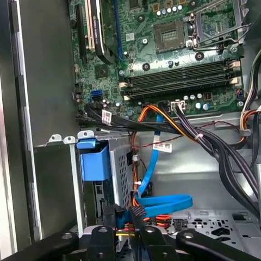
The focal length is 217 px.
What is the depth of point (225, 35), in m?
0.29
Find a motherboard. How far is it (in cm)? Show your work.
Pixel: (175, 49)
Endpoints: (74, 60), (240, 60)
Size in the image = 240 − 74 = 166 px
True size ≈ 24.7 cm
Depth = focal length × true size ÷ size in the image = 217 × 24.7 ÷ 166 = 32.3 cm
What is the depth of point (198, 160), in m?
0.32
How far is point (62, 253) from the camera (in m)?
0.10
